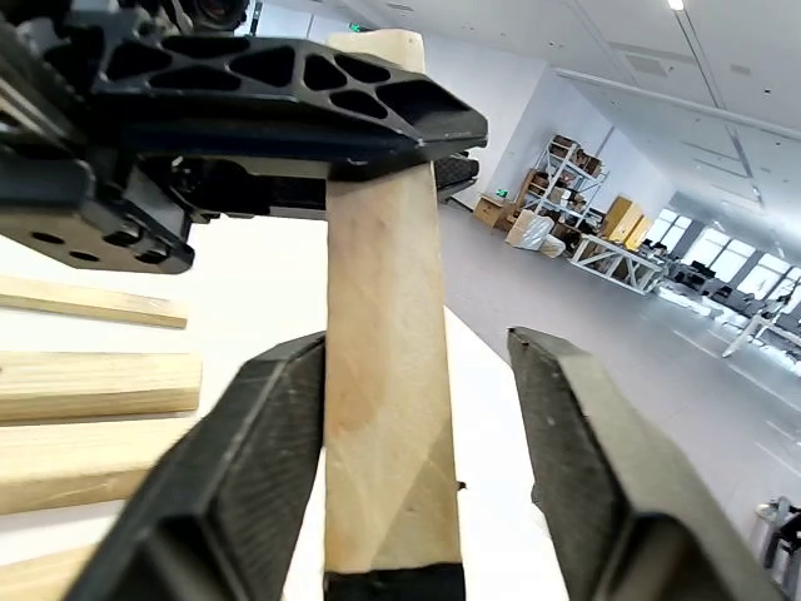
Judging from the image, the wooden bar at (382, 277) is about 3.3 in long.
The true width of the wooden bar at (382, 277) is 1.1 in.
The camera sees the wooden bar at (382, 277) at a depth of 3.5 in.
